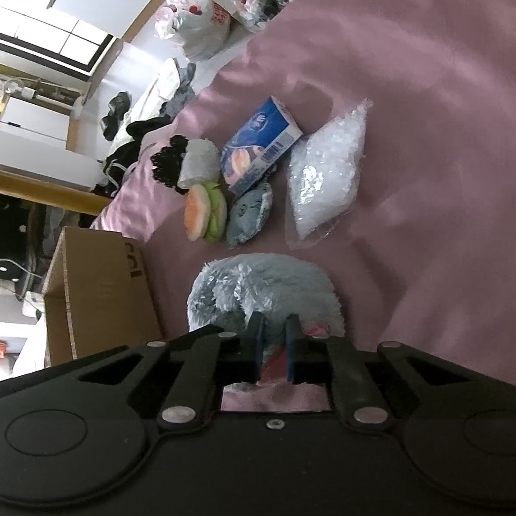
[INFO] pixel of the open cardboard box: (100, 290)
[INFO] blue tissue pack position in the image: (258, 150)
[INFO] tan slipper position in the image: no tan slipper visible
[INFO] small grey plush (x, y): (251, 214)
